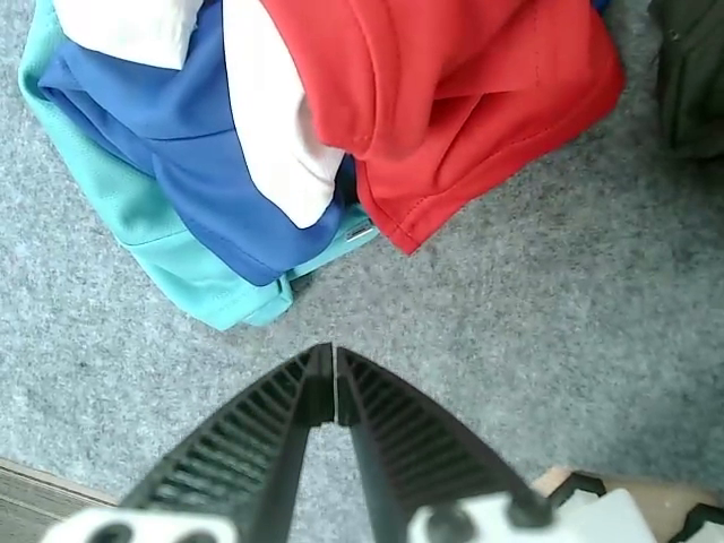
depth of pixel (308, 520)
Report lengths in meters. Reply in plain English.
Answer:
Along the camera's viewing axis, pixel (308, 520) is 0.284 meters out.
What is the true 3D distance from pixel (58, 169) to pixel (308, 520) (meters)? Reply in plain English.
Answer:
The real-world distance between pixel (58, 169) and pixel (308, 520) is approximately 0.248 meters.
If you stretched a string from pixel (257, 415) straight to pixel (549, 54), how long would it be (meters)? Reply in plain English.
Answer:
The direct distance between pixel (257, 415) and pixel (549, 54) works out to 0.155 meters.
